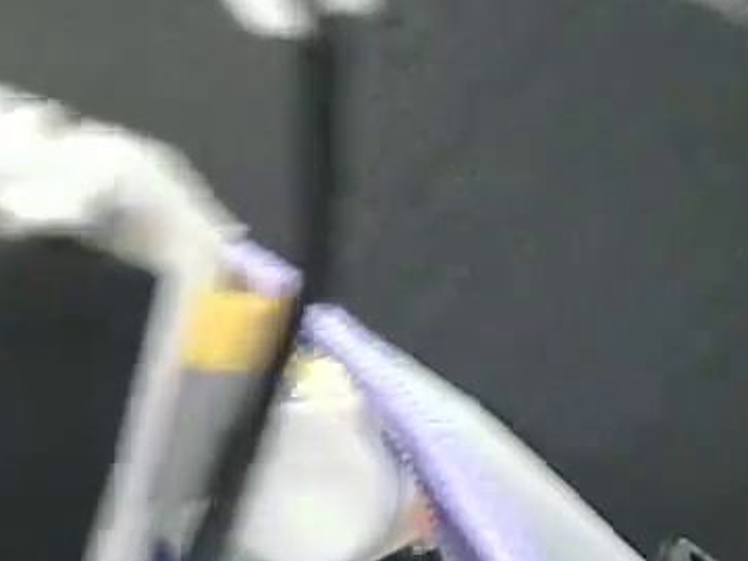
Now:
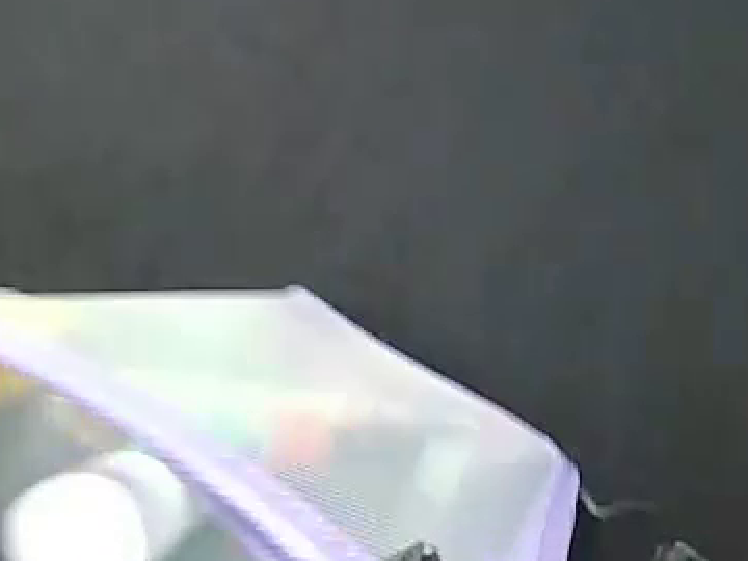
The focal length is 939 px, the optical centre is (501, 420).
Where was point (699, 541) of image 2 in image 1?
out of view
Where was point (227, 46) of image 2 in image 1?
[377, 155]
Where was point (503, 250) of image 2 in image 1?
[653, 432]
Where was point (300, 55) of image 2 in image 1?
[454, 176]
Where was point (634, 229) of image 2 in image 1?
out of view
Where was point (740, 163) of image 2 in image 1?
out of view
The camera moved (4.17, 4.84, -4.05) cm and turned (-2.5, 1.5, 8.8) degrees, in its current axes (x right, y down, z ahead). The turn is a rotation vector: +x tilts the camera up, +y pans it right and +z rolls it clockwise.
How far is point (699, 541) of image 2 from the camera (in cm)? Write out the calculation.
In image 1: out of view, so can't triangulate
Depth ≈ 32.9 cm
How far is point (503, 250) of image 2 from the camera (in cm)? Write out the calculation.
In image 1: (653, 432)
Lens distortion: small
Corrected for the turn = (653, 432) rotated by (2.5, -1.5, -8.8) degrees = (625, 370)
Shift in x = 625 - 503 = 122 px
Pixels from centre = 625 - 501 = 124 px
Depth = (focal length × move right - pixels from centre × move ahead) / shift = (939 × 4.17 - 124 × (-4.05)) / 122 = (3915.63 - (-502.2)) / 122 = 4417.83 / 122 = 36.2 cm
